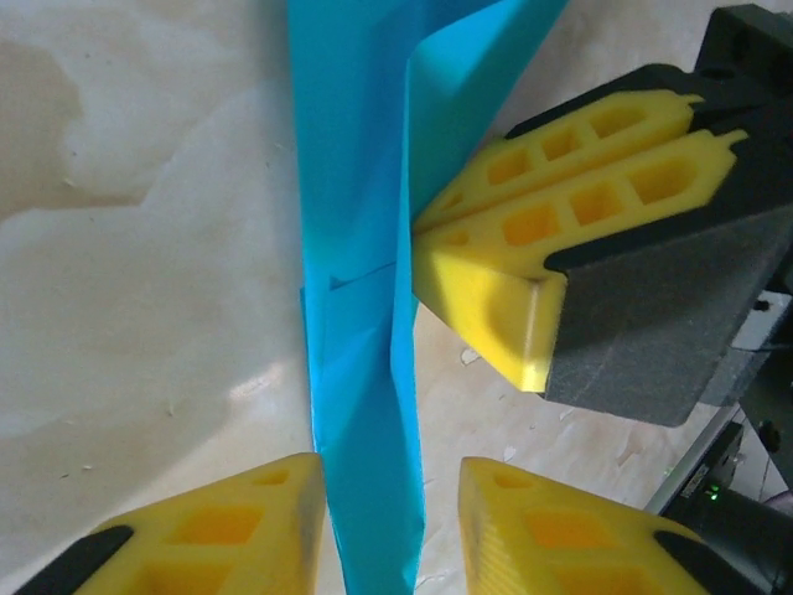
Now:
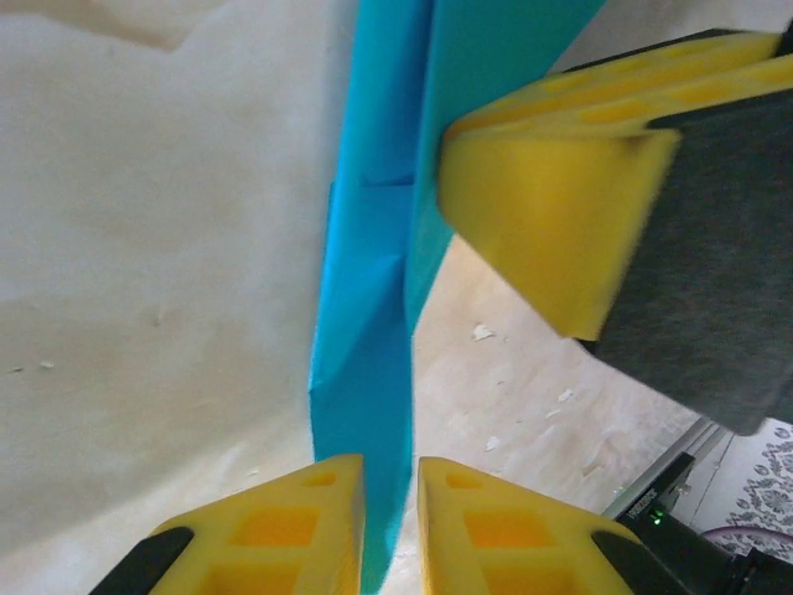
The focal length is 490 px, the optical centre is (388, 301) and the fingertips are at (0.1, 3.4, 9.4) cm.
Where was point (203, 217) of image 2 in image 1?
[191, 323]
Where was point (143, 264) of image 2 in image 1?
[148, 371]
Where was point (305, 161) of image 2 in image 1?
[269, 256]
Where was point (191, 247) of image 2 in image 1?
[186, 348]
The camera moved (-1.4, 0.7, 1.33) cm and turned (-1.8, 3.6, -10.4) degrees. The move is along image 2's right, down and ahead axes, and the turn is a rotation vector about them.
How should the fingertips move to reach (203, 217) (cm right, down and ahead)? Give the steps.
Match in image 1: (191, 323)
Lens distortion: small
With the camera's turn undone = (191, 323) rotated by (1.8, -3.6, 10.4) degrees = (155, 268)
Parallax in y = 268 − 217 = 51 px
Pixels from centre = 268 − 301 = -33 px
Depth = (focal length × move down − pixels from centre × move ahead) ÷ parallax = (490 × 0.7 − (-33) × 1.33) ÷ 51 = (343 − (-43.89)) ÷ 51 = 386.89 ÷ 51 = 7.6 cm
Right of the camera = (x − centre x) × depth ÷ focal length = (203 − 388) × 7.6 ÷ 490 = -2.9 cm
Down from the camera = (y − centre y) × depth ÷ focal length = (217 − 301) × 7.6 ÷ 490 = -1.3 cm
Offset = (right, down, depth) − fingertips = (-2.9, -1.3, 7.6) − (0.1, 3.4, 9.4) = (-3.0, -4.7, -1.8) cm
Is that point where the fingertips would close? no
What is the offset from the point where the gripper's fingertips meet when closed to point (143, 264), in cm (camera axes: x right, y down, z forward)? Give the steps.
Match in image 1: (148, 371)
Lens distortion: small
With the camera's turn undone = (148, 371) rotated by (1.8, -3.6, 10.4) degrees = (102, 309)
Parallax in y = 309 − 264 = 45 px
Pixels from centre = 309 − 301 = 8 px
Depth = (focal length × move down − pixels from centre × move ahead) ÷ parallax = (490 × 0.7 − 8 × 1.33) ÷ 45 = (343 − 10.64) ÷ 45 = 332.36 ÷ 45 = 7.4 cm
Right of the camera = (x − centre x) × depth ÷ focal length = (143 − 388) × 7.4 ÷ 490 = -3.7 cm
Down from the camera = (y − centre y) × depth ÷ focal length = (264 − 301) × 7.4 ÷ 490 = -0.6 cm
Offset = (right, down, depth) − fingertips = (-3.7, -0.6, 7.4) − (0.1, 3.4, 9.4) = (-3.8, -4.0, -2.0) cm
Is that point where the fingertips would close? no
